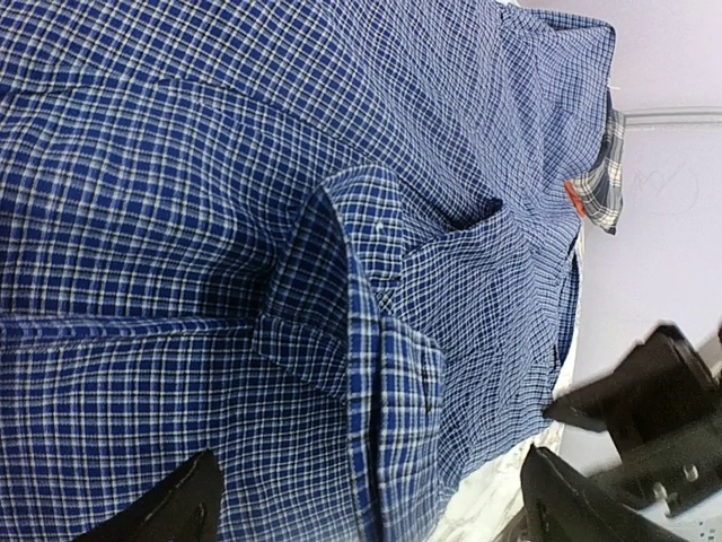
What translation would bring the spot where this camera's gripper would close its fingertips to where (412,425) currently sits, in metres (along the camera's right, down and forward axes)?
(0.011, -0.012, 0.008)

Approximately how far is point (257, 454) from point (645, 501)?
189 mm

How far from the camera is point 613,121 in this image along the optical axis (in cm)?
49.9

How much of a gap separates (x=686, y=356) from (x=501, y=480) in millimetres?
296

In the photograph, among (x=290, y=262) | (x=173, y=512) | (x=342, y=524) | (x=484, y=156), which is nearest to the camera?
(x=173, y=512)

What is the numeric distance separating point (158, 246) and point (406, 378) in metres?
0.083

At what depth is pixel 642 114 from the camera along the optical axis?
60.6 cm

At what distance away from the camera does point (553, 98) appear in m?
0.365

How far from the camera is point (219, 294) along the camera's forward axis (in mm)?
129

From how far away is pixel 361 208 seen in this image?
0.143 meters

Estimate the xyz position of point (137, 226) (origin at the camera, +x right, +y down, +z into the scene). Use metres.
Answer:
(-0.066, -0.015, 0.094)

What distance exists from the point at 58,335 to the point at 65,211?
0.108ft

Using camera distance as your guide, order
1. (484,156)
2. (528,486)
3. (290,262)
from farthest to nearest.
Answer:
(484,156), (290,262), (528,486)

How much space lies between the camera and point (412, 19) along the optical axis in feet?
0.685

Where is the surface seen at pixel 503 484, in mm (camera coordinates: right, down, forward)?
(160, 242, 384)

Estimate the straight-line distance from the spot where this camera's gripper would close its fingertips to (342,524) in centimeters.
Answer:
10.6

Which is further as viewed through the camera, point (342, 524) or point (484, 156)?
point (484, 156)

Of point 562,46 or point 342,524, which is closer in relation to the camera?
point 342,524

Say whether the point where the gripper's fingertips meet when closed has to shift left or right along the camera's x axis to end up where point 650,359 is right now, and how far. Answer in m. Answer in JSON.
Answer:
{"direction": "right", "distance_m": 0.138}

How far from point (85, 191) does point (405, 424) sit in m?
0.109

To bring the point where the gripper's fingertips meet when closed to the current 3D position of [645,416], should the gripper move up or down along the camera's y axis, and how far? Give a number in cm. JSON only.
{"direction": "down", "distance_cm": 2.3}

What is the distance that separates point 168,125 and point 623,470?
0.209 m

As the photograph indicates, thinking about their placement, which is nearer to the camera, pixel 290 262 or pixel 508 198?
pixel 290 262

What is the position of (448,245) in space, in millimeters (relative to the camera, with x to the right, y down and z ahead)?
(43, -18, 200)

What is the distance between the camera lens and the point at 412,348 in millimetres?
108

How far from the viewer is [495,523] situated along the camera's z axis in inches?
15.26

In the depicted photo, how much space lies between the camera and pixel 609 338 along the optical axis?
637mm
